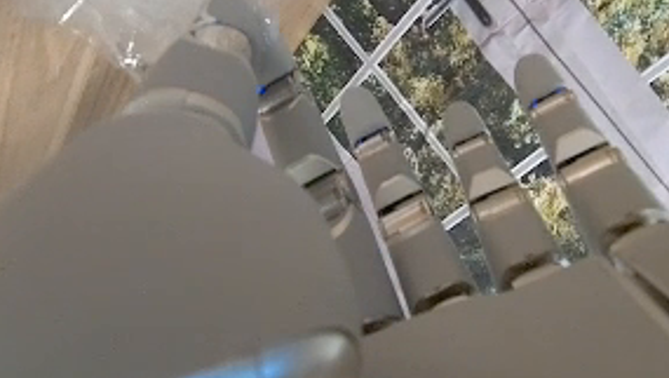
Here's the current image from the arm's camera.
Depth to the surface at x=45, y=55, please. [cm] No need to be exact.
29 cm

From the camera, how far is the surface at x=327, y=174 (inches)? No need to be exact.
5 in

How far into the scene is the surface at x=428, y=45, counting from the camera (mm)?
568 mm

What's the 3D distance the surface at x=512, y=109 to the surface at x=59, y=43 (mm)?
423 mm

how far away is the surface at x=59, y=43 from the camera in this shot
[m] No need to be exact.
0.29 m

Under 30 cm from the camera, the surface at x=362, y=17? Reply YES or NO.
NO

